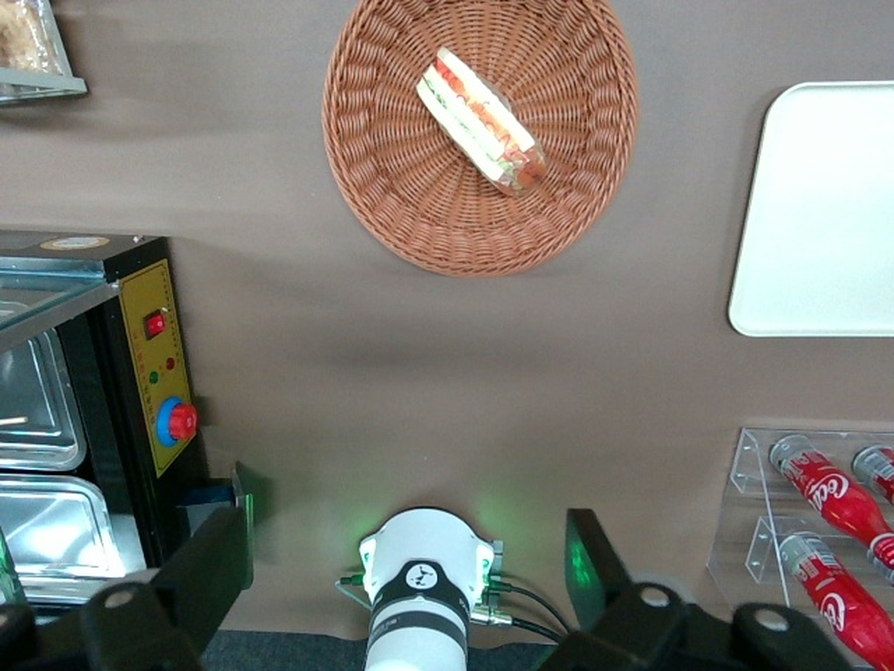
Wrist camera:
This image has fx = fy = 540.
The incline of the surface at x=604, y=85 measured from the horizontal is 62 degrees.
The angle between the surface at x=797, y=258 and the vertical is 90 degrees.
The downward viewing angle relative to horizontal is 68 degrees.
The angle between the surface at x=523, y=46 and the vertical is 85 degrees.
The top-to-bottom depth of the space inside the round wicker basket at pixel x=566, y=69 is 4.9 centimetres.
